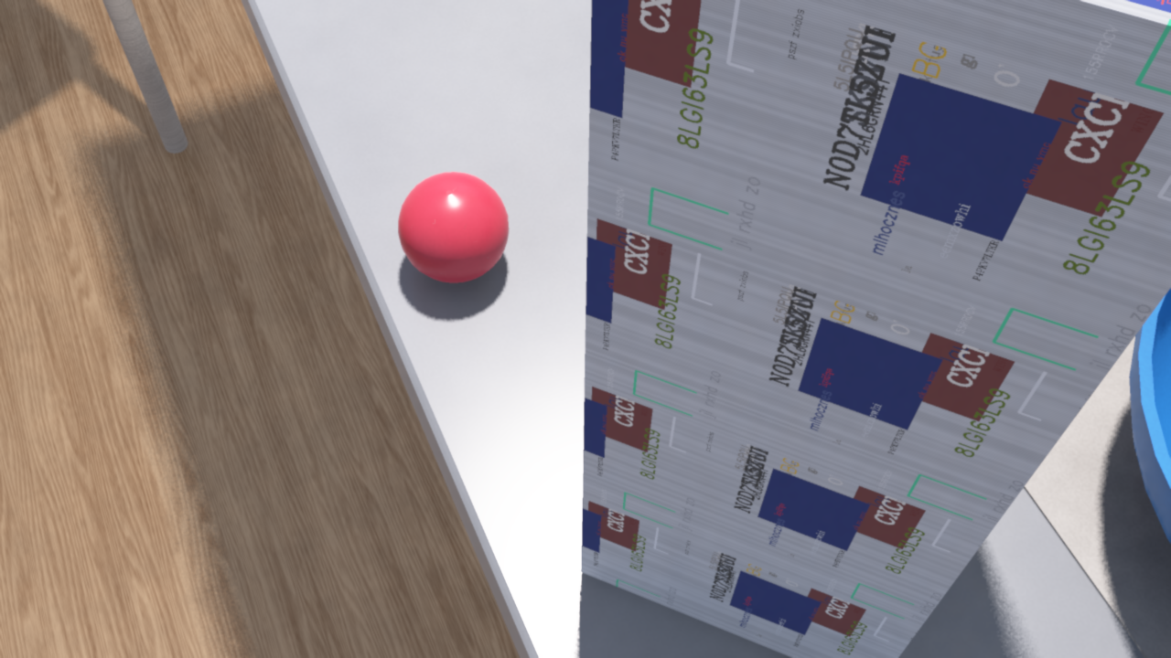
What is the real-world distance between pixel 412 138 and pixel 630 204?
21.9 centimetres

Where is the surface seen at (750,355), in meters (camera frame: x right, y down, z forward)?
(0.026, 0.004, 0.198)

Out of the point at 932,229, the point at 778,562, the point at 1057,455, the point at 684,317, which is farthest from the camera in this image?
the point at 1057,455

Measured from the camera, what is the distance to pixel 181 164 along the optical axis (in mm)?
1501

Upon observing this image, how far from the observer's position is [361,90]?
1.295ft

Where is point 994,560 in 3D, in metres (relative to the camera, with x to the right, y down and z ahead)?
(0.103, 0.059, 0.313)

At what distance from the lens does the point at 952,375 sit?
7.10 inches

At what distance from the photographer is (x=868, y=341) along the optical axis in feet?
0.597

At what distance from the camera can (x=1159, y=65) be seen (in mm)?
124

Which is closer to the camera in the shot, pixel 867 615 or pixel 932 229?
pixel 932 229

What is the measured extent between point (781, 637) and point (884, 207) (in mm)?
159

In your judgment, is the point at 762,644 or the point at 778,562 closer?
the point at 778,562

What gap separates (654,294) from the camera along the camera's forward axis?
0.195 m

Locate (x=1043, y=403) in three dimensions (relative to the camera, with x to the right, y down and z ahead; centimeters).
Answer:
(6.6, 1.1, 17.7)

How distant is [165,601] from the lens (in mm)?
1209

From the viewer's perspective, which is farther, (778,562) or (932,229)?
(778,562)

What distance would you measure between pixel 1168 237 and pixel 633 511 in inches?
5.70

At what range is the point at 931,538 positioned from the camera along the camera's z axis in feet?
0.730

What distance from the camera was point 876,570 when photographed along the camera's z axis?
0.242 m

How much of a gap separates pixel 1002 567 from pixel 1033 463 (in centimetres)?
13.2

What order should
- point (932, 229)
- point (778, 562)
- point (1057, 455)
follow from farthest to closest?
point (1057, 455) → point (778, 562) → point (932, 229)
